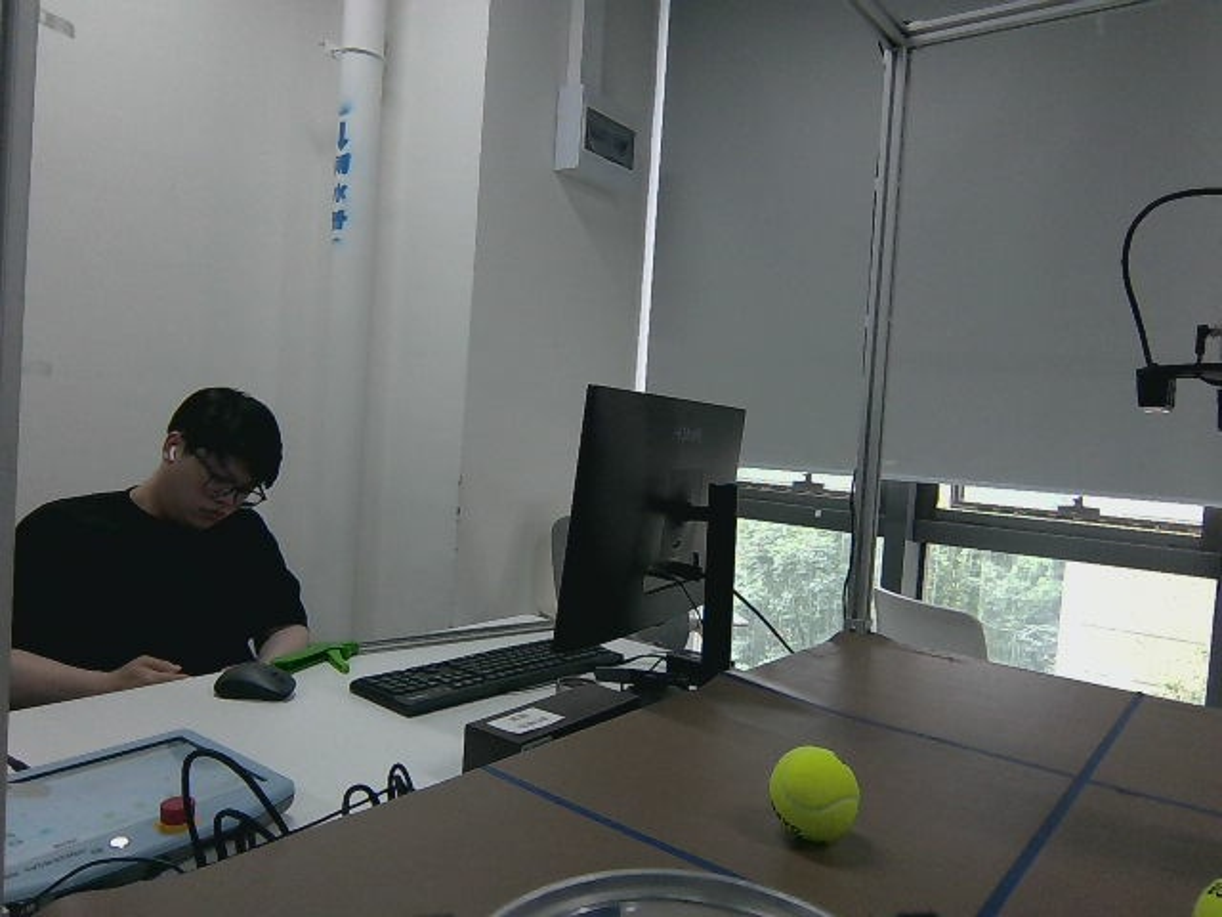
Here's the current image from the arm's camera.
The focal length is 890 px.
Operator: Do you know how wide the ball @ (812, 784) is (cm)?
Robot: Around 6.5 cm across.
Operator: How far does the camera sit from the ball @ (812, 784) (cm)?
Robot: It's roughly 65.7 cm from the lens.
